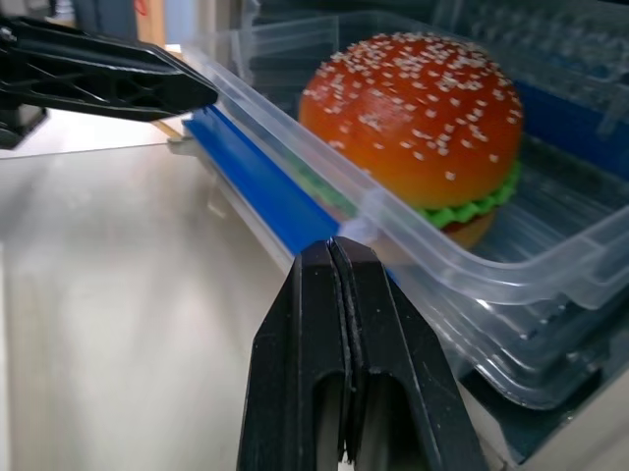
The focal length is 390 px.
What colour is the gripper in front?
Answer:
The gripper in front is black.
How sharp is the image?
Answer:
Somewhat soft, with a blurry background.
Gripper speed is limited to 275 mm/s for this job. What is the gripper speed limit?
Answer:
275 mm/s
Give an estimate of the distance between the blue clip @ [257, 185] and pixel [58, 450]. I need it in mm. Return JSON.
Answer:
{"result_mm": 123}
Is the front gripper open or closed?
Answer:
It looks closed.
